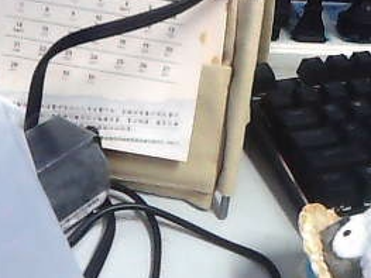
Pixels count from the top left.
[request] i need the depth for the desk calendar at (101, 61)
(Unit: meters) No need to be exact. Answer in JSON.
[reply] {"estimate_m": 0.35}
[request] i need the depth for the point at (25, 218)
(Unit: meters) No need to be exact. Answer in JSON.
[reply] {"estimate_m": 0.26}
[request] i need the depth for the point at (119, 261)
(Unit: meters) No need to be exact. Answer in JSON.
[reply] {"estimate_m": 0.33}
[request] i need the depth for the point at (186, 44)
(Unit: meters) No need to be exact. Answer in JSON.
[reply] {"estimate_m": 0.34}
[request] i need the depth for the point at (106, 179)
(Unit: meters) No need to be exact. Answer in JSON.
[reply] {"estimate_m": 0.34}
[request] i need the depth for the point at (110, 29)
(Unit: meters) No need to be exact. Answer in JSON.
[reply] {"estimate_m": 0.32}
